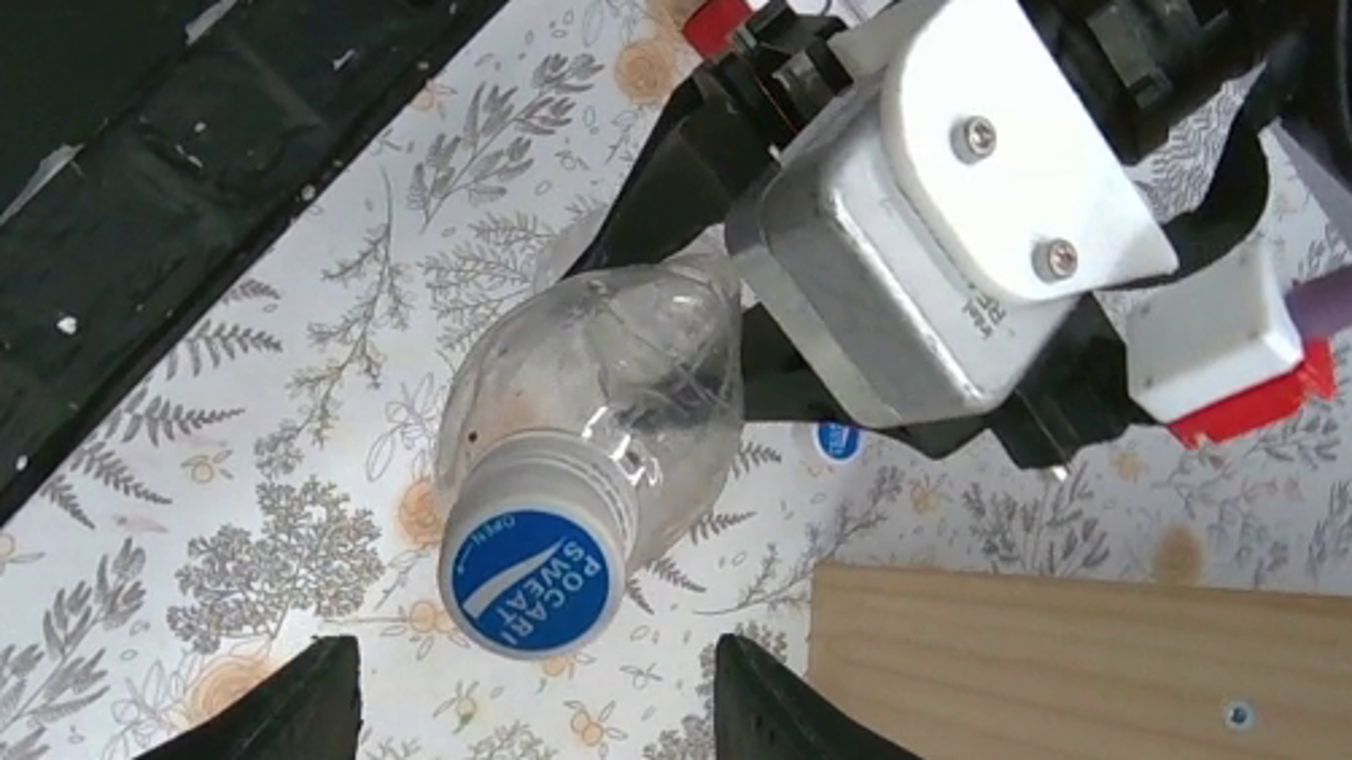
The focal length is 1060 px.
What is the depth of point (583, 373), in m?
0.196
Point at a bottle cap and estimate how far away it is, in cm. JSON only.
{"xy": [548, 513], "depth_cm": 16.1}
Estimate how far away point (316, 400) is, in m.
0.411
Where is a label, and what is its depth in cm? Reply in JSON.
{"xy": [529, 580], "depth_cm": 16.5}
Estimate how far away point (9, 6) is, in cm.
37.1
